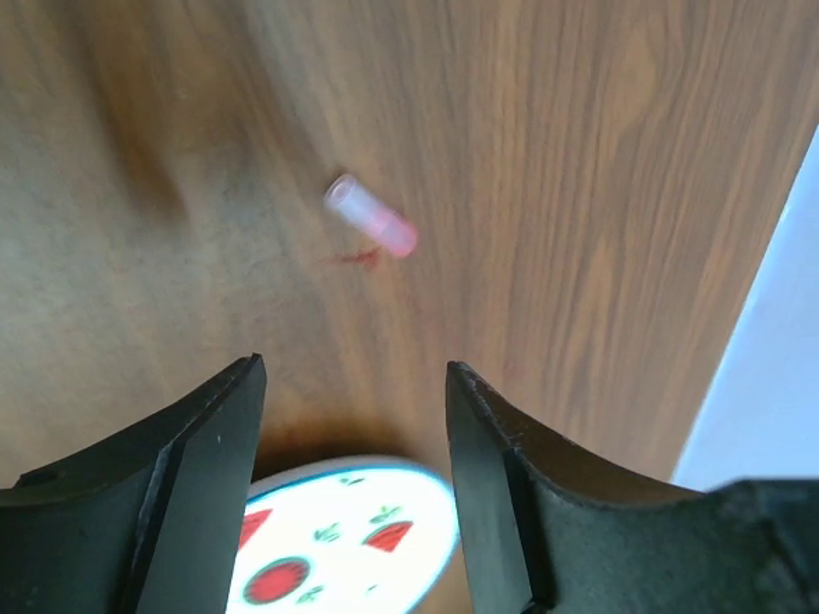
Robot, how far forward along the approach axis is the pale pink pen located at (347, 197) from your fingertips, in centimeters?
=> I'd say 6.5 cm.
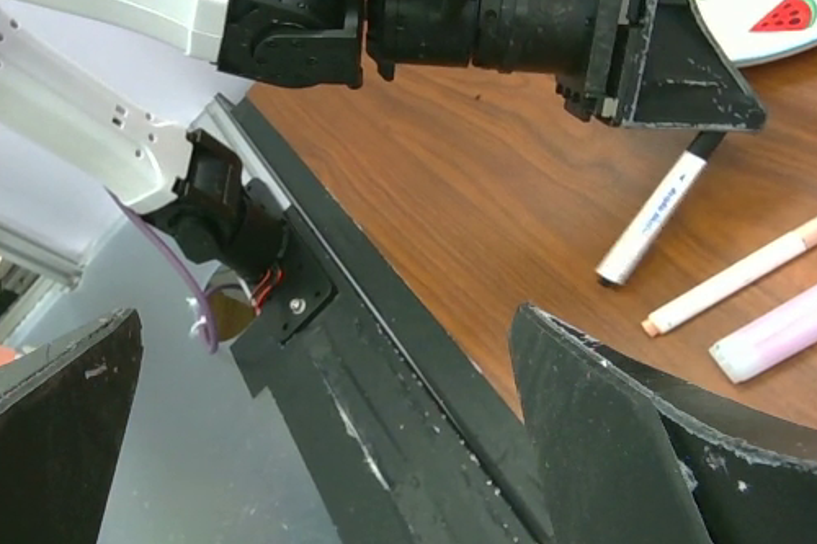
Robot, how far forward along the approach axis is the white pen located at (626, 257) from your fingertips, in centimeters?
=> I'd say 16.0 cm.
